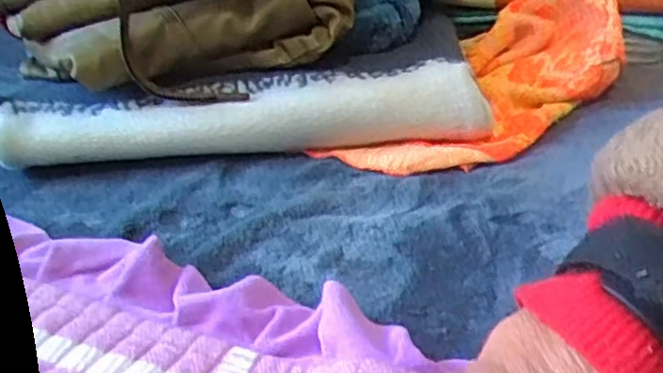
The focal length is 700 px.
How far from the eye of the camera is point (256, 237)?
442 millimetres

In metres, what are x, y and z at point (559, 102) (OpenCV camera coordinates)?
(0.187, -0.068, 0.576)

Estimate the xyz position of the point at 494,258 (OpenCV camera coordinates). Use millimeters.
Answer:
(96, 42, 412)

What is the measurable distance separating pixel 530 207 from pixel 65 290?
291 mm

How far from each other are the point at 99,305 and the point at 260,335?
94 millimetres

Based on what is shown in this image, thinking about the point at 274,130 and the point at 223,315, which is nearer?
the point at 223,315

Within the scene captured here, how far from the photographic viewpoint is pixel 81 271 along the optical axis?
1.324 feet

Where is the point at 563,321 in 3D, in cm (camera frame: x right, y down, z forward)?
(6.8, 3.9, 20.4)

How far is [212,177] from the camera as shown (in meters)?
0.507

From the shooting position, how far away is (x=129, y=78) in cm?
52.2

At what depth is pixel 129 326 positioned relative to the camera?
36.4cm

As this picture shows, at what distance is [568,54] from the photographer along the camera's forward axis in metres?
0.605

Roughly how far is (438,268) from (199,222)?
0.160 metres

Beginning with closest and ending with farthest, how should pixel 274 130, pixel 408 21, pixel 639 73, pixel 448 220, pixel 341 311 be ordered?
1. pixel 341 311
2. pixel 448 220
3. pixel 274 130
4. pixel 408 21
5. pixel 639 73

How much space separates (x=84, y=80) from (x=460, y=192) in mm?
287

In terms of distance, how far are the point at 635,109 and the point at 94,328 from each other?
458 mm

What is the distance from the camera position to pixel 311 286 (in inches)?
15.74

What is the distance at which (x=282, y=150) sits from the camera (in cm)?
53.1

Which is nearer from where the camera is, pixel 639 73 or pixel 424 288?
pixel 424 288

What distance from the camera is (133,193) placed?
498 millimetres

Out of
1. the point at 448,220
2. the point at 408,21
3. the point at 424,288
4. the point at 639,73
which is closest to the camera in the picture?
the point at 424,288

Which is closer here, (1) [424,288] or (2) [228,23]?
(1) [424,288]

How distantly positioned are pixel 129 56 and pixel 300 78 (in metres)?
0.127
